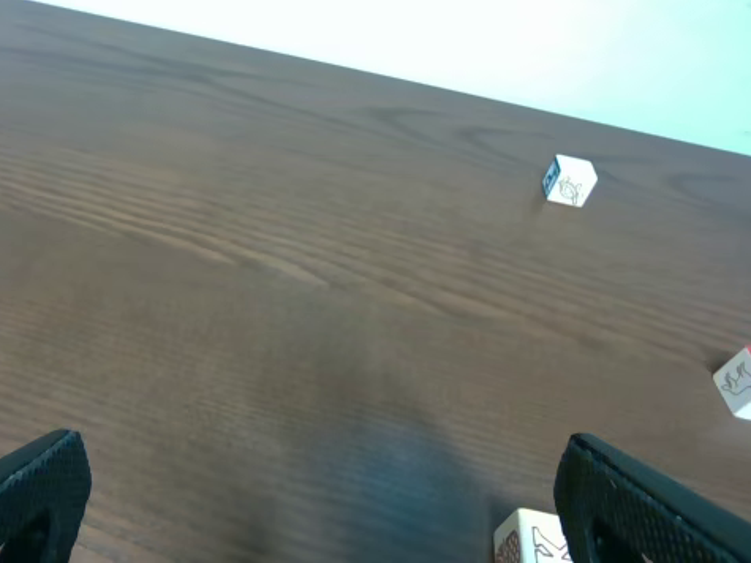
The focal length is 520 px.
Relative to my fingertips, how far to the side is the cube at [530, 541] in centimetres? right by 8.3 centimetres
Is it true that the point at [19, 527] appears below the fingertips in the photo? yes
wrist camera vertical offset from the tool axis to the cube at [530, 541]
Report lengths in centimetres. down by 10.7 centimetres
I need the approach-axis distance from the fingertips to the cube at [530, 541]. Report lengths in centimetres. 6.2 centimetres
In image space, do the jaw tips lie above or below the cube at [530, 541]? above
